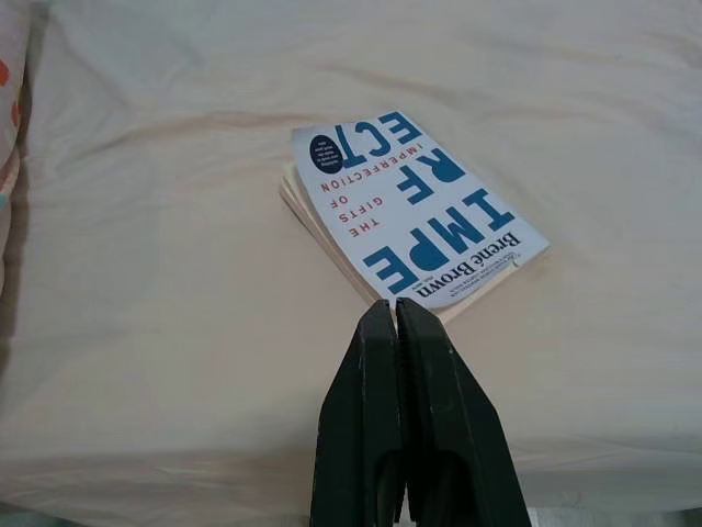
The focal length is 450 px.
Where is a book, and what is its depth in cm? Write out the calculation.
Location: (411, 209)
Edge pixels: (303, 128), (484, 291)
Span in pixels = sqrt((484 - 303)^2 + (291 - 128)^2) = 244 px
True span: about 19.6 cm
Distance = focal length * true span / span in pixels = 450 * 19.6 / 244 = 36.1 cm
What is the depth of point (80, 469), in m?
0.343
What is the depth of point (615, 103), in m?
0.422
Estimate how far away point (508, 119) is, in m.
0.429
